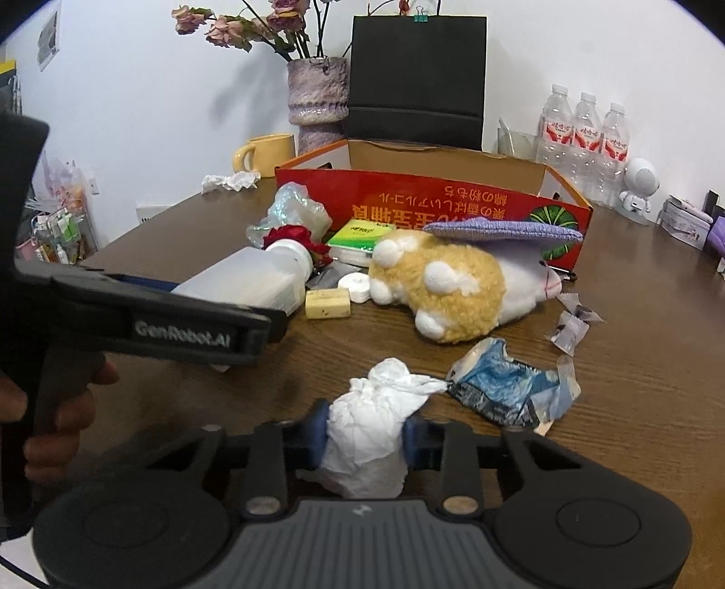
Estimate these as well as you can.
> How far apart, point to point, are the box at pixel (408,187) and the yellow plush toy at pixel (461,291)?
About 16.5 centimetres
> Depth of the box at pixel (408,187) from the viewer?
About 30.1 centimetres
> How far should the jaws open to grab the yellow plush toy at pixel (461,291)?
About 5.9 centimetres
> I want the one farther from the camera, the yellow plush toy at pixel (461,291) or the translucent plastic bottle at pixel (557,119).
The translucent plastic bottle
